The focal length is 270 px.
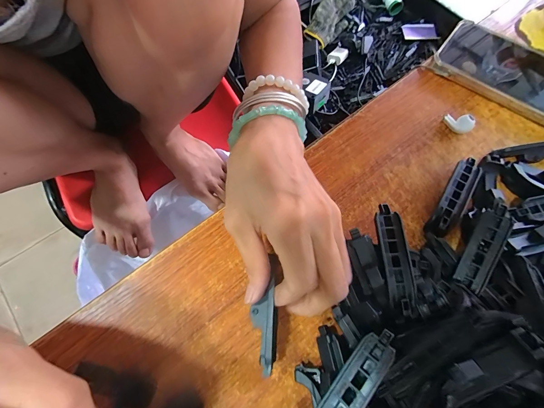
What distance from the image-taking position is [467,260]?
0.610 feet

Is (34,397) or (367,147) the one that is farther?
(367,147)

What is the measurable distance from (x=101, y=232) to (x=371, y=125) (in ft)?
1.304

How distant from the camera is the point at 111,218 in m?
0.399

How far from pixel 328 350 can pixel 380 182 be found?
0.460 ft

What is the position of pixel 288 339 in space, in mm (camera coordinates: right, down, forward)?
(11, 94, 188)

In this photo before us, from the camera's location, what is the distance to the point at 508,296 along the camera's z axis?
0.610 feet

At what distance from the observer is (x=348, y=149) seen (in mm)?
247

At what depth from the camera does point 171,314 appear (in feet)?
0.629

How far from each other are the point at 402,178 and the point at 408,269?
9.1cm

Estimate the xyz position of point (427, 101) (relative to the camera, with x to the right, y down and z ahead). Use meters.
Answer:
(0.155, -0.102, 0.271)

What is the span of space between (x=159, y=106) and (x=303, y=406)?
30.0 cm

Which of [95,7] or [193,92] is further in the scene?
[193,92]

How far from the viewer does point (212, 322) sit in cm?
19.1

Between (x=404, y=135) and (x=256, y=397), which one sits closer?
(x=256, y=397)

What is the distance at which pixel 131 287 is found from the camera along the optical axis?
19.8 cm

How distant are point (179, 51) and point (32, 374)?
19.6 centimetres

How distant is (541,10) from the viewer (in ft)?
1.037

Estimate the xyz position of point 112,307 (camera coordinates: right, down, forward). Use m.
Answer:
(-0.113, 0.074, 0.192)

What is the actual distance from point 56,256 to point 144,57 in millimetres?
782

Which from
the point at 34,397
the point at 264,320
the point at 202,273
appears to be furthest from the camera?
the point at 202,273

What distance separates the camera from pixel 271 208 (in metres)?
0.146

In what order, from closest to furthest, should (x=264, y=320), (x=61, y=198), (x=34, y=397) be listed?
(x=34, y=397) → (x=264, y=320) → (x=61, y=198)
